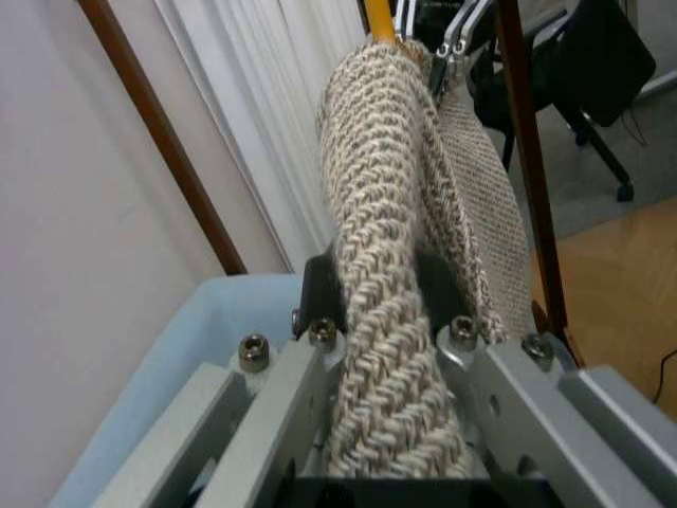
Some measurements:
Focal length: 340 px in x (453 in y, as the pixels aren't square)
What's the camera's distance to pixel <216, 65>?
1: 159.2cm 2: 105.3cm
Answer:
2
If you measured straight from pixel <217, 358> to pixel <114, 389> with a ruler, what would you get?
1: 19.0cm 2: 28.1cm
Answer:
1
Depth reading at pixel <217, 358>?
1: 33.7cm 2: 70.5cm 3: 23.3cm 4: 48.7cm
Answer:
2
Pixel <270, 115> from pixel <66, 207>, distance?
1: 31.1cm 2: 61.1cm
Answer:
2
